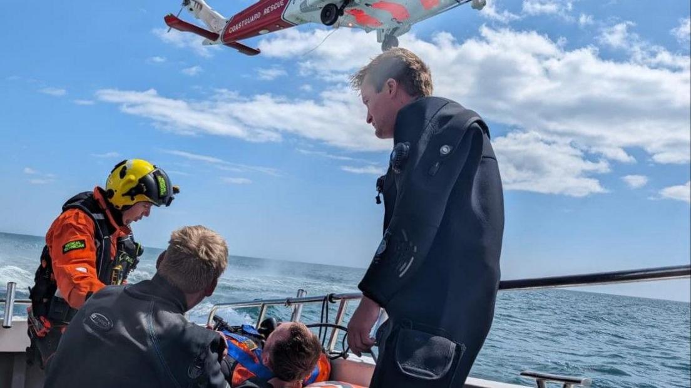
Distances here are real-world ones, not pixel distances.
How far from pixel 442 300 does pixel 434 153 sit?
0.33m

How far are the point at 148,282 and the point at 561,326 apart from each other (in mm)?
18005

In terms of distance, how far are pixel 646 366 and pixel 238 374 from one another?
675 cm

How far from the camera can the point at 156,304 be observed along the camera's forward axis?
1539 millimetres

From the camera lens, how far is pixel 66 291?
98.0 inches

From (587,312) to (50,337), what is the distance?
98.9ft

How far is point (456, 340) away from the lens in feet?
4.42

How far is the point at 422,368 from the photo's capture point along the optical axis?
4.29 feet

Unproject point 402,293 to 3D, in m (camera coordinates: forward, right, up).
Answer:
(1.40, 0.13, -0.23)

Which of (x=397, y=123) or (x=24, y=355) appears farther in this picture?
(x=24, y=355)

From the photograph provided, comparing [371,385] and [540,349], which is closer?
[371,385]

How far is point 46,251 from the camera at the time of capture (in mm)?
2855

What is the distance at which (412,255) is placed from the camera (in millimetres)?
1334

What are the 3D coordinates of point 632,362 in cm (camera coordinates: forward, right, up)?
(661, 312, -183)

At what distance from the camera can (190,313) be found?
7.57 meters

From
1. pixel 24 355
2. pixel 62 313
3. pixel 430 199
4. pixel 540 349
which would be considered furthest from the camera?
pixel 540 349

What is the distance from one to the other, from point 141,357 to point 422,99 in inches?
36.9

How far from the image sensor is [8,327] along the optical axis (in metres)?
3.87

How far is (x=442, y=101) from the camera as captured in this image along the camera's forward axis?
59.9 inches

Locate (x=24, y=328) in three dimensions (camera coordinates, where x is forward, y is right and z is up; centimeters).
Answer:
(392, -207, -87)

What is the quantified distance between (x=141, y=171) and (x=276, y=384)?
1.33 meters

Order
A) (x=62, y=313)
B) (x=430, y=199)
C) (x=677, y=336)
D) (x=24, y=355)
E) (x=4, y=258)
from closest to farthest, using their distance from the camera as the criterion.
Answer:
(x=430, y=199) < (x=62, y=313) < (x=24, y=355) < (x=677, y=336) < (x=4, y=258)

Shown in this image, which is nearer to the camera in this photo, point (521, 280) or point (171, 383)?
point (171, 383)
